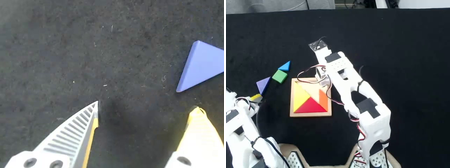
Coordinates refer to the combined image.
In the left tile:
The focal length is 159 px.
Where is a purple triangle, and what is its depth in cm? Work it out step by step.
Position in the image: (201, 64)
Endpoints: (185, 65), (214, 76)
Apparent span = sqrt((214 - 185)**2 + (76 - 65)**2) = 31 px
True span ~ 2.6 cm
Distance = focal length * true span / apparent span = 159 * 2.6 / 31 = 13.3 cm
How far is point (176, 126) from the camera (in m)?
0.145
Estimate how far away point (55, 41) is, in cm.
14.0
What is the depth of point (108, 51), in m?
0.142
